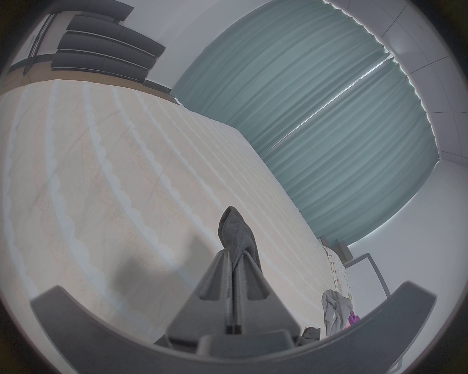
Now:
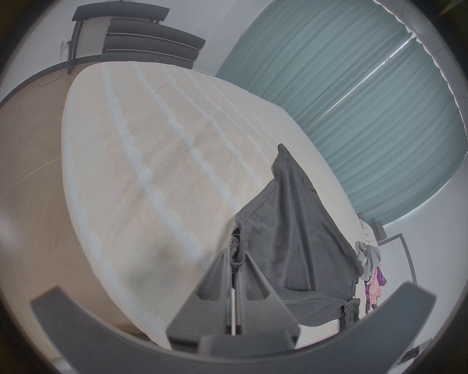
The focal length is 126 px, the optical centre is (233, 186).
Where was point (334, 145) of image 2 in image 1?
[294, 170]
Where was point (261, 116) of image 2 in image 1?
[175, 153]
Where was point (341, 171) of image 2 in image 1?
[303, 197]
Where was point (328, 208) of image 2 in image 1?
[286, 296]
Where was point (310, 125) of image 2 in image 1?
[269, 148]
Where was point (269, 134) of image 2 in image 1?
[170, 199]
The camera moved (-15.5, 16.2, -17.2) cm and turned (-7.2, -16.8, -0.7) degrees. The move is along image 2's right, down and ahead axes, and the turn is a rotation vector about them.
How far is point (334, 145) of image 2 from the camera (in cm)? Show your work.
In image 1: (294, 170)
Lens distortion: too large to triangulate
Depth by eye ≈ 118.9 cm
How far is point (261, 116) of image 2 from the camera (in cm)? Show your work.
In image 1: (175, 153)
Lens distortion: too large to triangulate
Depth by eye ≈ 43.6 cm
